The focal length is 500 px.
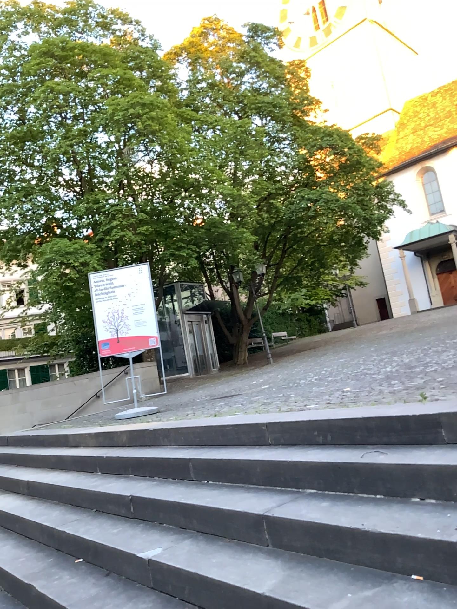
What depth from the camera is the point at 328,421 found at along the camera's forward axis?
2834 millimetres

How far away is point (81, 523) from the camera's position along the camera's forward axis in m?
3.33

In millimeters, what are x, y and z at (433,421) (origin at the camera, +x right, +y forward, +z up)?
(966, 2354, -578)

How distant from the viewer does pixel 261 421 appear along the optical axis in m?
3.24

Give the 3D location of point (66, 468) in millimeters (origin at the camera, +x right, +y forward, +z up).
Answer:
(-1413, 4410, -1501)

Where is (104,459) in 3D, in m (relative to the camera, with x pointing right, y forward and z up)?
(-1.04, 4.26, -1.37)

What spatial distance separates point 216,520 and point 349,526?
858mm

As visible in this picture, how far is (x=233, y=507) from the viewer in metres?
2.49

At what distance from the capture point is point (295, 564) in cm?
201

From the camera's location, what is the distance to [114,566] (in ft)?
8.87

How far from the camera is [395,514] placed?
1928 millimetres

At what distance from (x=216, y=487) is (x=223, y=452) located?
0.45 m

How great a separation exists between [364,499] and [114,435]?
2.95 m

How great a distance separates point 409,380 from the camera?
156 inches

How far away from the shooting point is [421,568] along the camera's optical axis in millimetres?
1698
